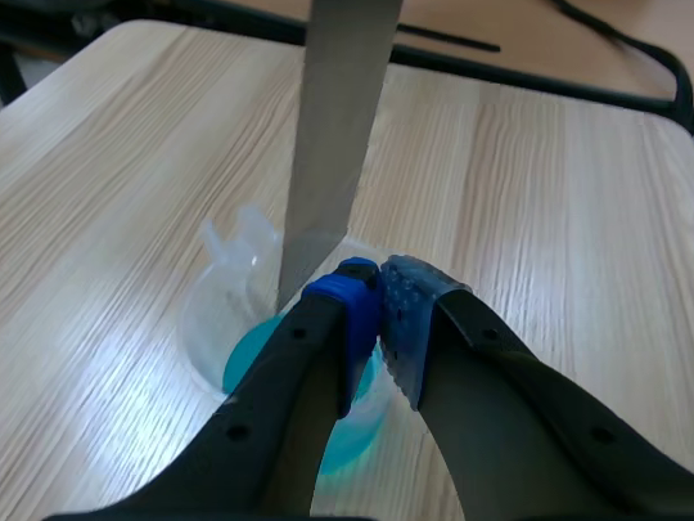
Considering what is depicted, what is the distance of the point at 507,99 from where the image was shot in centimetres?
49.3

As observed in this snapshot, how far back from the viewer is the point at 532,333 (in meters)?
0.31

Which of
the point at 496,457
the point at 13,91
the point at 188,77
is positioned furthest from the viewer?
the point at 13,91

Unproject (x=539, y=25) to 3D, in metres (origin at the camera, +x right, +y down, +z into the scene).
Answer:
(0.231, -0.284, 0.606)

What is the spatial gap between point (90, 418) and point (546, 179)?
367 mm

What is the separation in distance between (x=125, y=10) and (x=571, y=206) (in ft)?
2.34

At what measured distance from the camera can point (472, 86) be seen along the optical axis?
0.51 metres

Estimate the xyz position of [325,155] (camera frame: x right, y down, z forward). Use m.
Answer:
(-0.005, -0.027, 0.128)

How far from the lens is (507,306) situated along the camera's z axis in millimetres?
325

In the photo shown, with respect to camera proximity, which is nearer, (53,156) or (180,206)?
(180,206)

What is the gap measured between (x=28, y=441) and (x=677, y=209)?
0.47 metres

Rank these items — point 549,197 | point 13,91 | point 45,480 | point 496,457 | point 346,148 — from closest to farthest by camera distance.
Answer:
point 496,457, point 346,148, point 45,480, point 549,197, point 13,91

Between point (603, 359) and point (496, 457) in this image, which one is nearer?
point (496, 457)

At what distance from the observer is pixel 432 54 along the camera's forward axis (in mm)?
536

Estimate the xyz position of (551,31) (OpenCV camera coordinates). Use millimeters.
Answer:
(243, -272, 597)

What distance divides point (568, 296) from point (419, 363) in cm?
26.6

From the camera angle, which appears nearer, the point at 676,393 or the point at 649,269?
the point at 676,393

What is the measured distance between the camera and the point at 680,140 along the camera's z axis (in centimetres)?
46.5

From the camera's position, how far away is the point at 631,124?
0.48 m

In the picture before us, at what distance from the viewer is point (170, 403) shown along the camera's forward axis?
270 millimetres

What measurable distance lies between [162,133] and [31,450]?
27.2cm

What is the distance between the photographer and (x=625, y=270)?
13.88 inches

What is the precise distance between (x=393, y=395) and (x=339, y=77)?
0.666 ft
